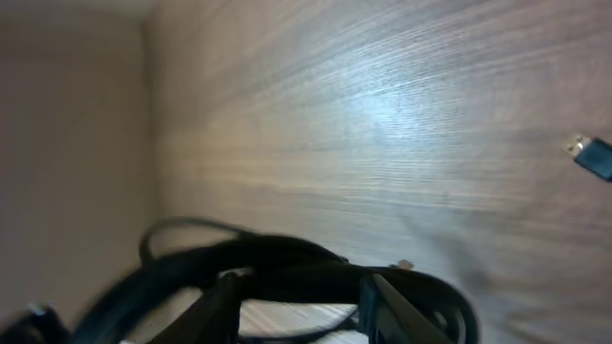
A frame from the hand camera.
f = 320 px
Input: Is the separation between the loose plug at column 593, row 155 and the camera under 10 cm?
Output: No
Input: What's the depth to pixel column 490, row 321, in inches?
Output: It's roughly 9.7 in from the lens.
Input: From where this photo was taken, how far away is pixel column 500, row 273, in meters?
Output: Roughly 0.237 m from the viewpoint.
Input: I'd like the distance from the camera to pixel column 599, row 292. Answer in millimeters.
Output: 197 mm from the camera.
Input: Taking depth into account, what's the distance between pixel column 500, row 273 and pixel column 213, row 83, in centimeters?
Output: I get 47.6 cm.
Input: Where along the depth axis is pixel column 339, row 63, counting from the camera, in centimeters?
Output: Around 33.0 cm.
